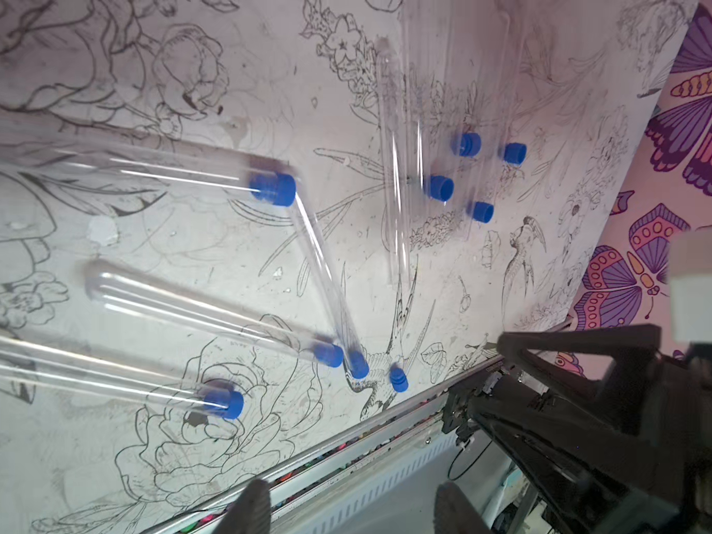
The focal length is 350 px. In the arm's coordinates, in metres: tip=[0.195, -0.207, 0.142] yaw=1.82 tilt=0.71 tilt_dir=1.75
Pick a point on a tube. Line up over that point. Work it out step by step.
Tube: pixel (129, 293)
Spot straight below the gripper: (192, 307)
Gap right in the picture ≈ -0.025 m
Gap up in the picture ≈ 0.016 m
Picture right, in the arm's axes = (cos(yaw), sin(yaw)) = (cos(1.82), sin(1.82)) = (-0.247, 0.969)
Picture up, in the arm's axes = (-sin(yaw), cos(yaw)) = (-0.969, -0.247)
Move = gap right · picture right + gap up · picture up = -0.025 · (-0.247, 0.969) + 0.016 · (-0.969, -0.247) = (-0.009, -0.028) m
Goal = tip + move = (0.195, -0.207) + (-0.009, -0.028) = (0.186, -0.235) m
Length of the move = √((-0.009)² + (-0.028)²) = 0.029 m
Lined up before the move (within 0.02 m)? 0.029 ≥ 0.02, so no
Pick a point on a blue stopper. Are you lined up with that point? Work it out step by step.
Blue stopper: pixel (443, 186)
Spot straight below the gripper: (192, 307)
Gap right in the picture ≈ 0.174 m
Gap up in the picture ≈ 0.037 m
Picture right, in the arm's axes = (cos(yaw), sin(yaw)) = (cos(1.82), sin(1.82)) = (-0.247, 0.969)
Picture up, in the arm's axes = (-sin(yaw), cos(yaw)) = (-0.969, -0.247)
Move = gap right · picture right + gap up · picture up = 0.174 · (-0.247, 0.969) + 0.037 · (-0.969, -0.247) = (-0.079, 0.159) m
Goal = tip + move = (0.195, -0.207) + (-0.079, 0.159) = (0.116, -0.048) m
Length of the move = √((-0.079)² + 0.159²) = 0.178 m
Lined up (within 0.02 m)? 0.178 ≥ 0.02, so no
